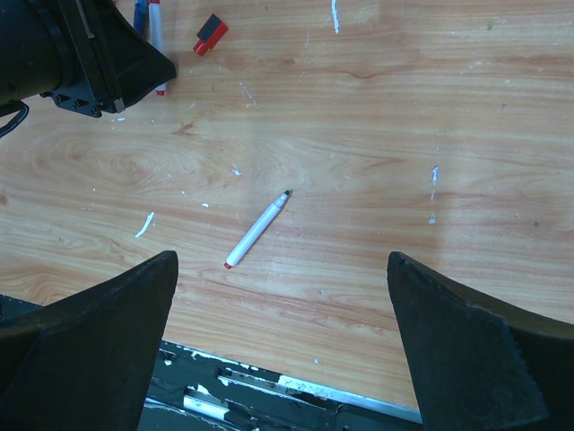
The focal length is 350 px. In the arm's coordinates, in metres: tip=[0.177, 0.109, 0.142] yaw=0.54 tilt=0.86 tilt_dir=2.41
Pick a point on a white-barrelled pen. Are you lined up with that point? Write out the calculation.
White-barrelled pen: pixel (273, 208)
Where the gripper would land, going straight down: (331, 229)
Gap right in the image ≈ -0.046 m
Gap up in the image ≈ 0.016 m
Image right, in the arm's axes = (cos(yaw), sin(yaw)) = (cos(0.54), sin(0.54)) = (0.858, 0.514)
Image up, in the arm's axes = (-sin(yaw), cos(yaw)) = (-0.514, 0.858)
Move = gap right × image right + gap up × image up = -0.046 × (0.858, 0.514) + 0.016 × (-0.514, 0.858) = (-0.048, -0.010) m
Goal = tip + move = (0.177, 0.109) + (-0.048, -0.010) = (0.129, 0.099) m
Distance to move = √((-0.048)² + (-0.010)²) = 0.049 m
Lined up (within 0.02 m)? 0.049 ≥ 0.02, so no
